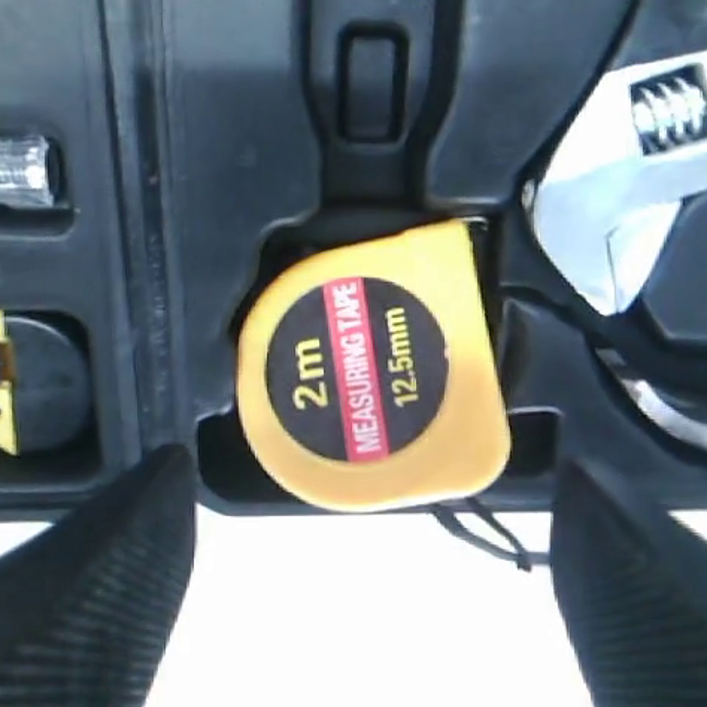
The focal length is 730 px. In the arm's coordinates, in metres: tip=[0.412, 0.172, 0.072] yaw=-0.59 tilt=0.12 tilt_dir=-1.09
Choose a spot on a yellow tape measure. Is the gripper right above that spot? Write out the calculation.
Yellow tape measure: at (381, 340)
Spot straight below the gripper: (337, 379)
Gap right in the picture ≈ 0.010 m
Gap up in the picture ≈ 0.009 m
Picture right, in the arm's axes = (cos(yaw), sin(yaw)) = (cos(-0.59), sin(-0.59)) = (0.831, -0.556)
Picture up, in the arm's axes = (-sin(yaw), cos(yaw)) = (0.556, 0.831)
Move = gap right × picture right + gap up × picture up = 0.010 × (0.831, -0.556) + 0.009 × (0.556, 0.831) = (0.013, 0.002) m
Goal = tip + move = (0.412, 0.172) + (0.013, 0.002) = (0.425, 0.174) m
Distance to move = √(0.013² + 0.002²) = 0.013 m
Lined up (within 0.02 m)? 0.013 < 0.02, so yes
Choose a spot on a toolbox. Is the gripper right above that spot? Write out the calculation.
Toolbox: at (126, 176)
Spot straight below the gripper: (337, 379)
Gap right in the picture ≈ -0.044 m
Gap up in the picture ≈ 0.044 m
Picture right, in the arm's axes = (cos(yaw), sin(yaw)) = (cos(-0.59), sin(-0.59)) = (0.831, -0.556)
Picture up, in the arm's axes = (-sin(yaw), cos(yaw)) = (0.556, 0.831)
Move = gap right × picture right + gap up × picture up = -0.044 × (0.831, -0.556) + 0.044 × (0.556, 0.831) = (-0.012, 0.061) m
Goal = tip + move = (0.412, 0.172) + (-0.012, 0.061) = (0.400, 0.233) m
Distance to move = √((-0.012)² + 0.061²) = 0.062 m
Lined up (within 0.02 m)? 0.062 ≥ 0.02, so no
